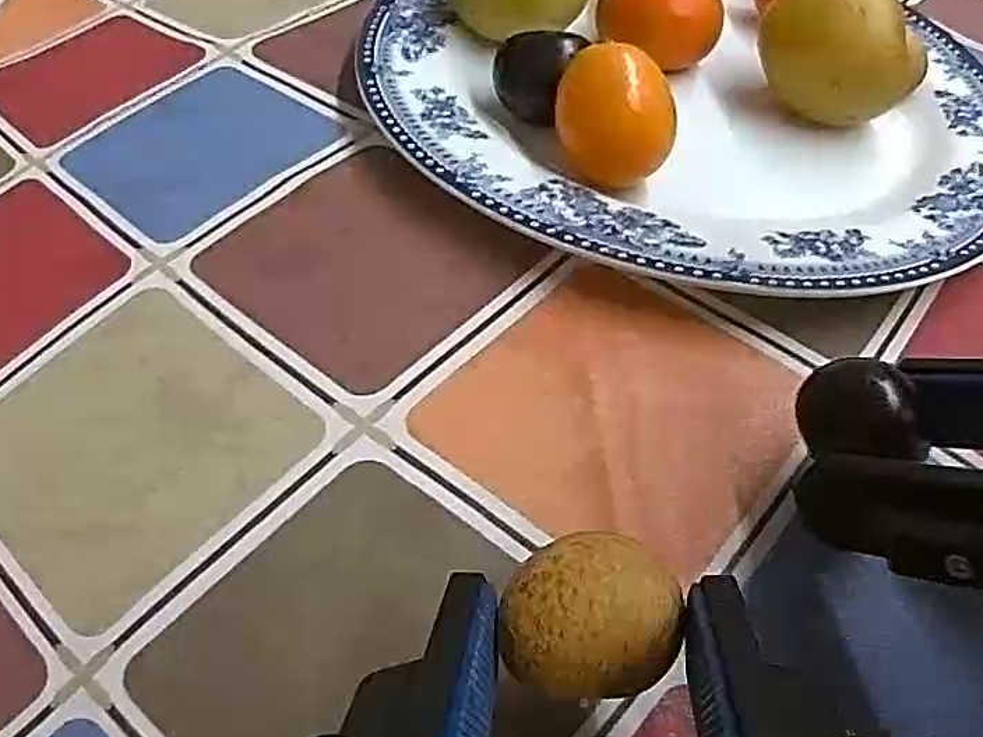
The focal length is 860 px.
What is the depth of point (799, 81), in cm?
23.9
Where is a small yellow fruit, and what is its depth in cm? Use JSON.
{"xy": [588, 616], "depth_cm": 11.2}
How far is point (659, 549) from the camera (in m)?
0.162
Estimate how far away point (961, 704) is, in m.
0.146
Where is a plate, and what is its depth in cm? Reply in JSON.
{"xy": [758, 200], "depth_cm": 22.6}
